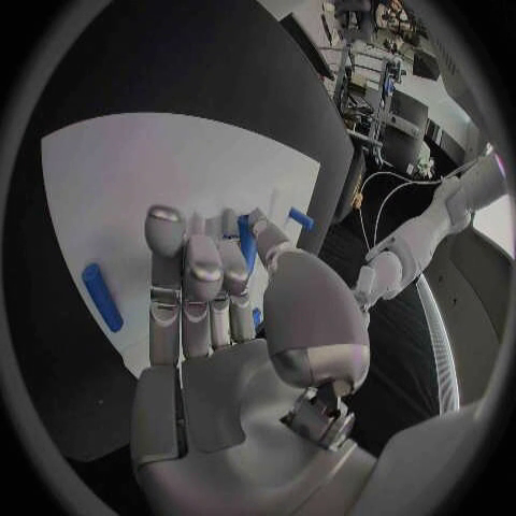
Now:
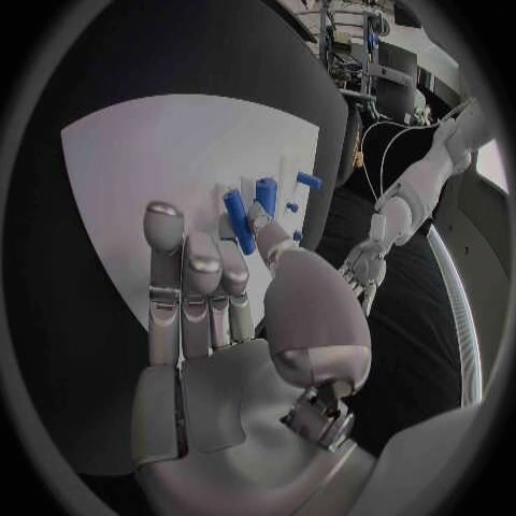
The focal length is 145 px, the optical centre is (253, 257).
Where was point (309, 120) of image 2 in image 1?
[310, 156]
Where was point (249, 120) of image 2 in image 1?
[245, 149]
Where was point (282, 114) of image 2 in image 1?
[282, 147]
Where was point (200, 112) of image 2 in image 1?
[192, 132]
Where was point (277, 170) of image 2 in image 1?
[268, 203]
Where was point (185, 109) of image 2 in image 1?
[176, 126]
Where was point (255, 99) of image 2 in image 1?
[255, 127]
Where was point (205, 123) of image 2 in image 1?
[196, 144]
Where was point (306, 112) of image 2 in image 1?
[309, 148]
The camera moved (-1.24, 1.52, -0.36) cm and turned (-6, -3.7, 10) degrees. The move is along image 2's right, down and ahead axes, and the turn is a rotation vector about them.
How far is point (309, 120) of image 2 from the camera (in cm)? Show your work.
In image 1: (310, 156)
Lens distortion: too large to triangulate
Estimated depth ~ 22.2 cm
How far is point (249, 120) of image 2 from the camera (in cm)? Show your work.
In image 1: (245, 149)
Lens distortion: too large to triangulate
Estimated depth ~ 12.7 cm
